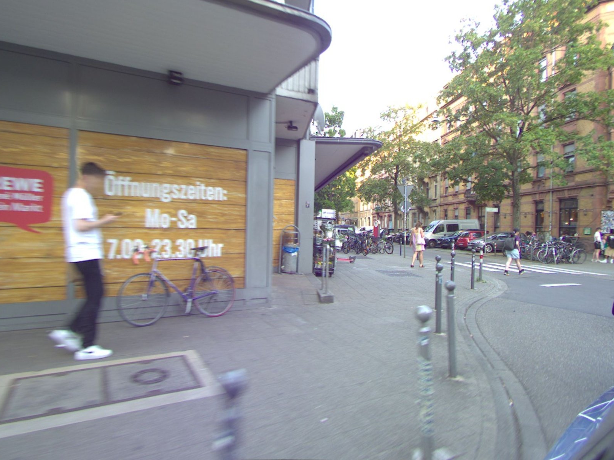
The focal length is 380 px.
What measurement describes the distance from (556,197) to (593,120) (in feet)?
18.3

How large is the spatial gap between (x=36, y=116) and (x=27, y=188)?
0.87 metres

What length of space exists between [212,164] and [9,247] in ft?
9.17

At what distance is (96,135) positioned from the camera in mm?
4911

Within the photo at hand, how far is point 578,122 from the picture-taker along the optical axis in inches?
1065

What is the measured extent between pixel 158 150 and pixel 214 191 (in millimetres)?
985

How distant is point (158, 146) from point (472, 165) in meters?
24.2

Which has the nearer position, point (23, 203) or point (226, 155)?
point (23, 203)

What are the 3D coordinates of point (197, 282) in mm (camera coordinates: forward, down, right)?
(5495, 738, -1608)

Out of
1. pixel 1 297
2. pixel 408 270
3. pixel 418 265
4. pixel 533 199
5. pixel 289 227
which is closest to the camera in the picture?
pixel 1 297

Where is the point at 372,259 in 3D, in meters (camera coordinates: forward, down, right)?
(16.43, 1.21, 2.77)

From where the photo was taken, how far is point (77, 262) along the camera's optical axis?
3588mm

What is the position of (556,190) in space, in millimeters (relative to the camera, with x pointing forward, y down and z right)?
(29027, -2791, 18230)

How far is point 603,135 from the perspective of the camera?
20.9m

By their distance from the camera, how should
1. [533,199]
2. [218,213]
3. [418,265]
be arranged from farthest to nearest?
[533,199]
[418,265]
[218,213]

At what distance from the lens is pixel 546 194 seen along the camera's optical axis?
30043 mm

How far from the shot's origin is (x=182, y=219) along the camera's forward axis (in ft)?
18.1

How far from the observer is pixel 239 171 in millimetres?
5938

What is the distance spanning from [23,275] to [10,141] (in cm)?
158

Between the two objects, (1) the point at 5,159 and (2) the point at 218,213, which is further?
(2) the point at 218,213

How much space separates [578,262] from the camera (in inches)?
747

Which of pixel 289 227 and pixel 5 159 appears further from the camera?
pixel 289 227

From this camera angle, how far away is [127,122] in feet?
16.6
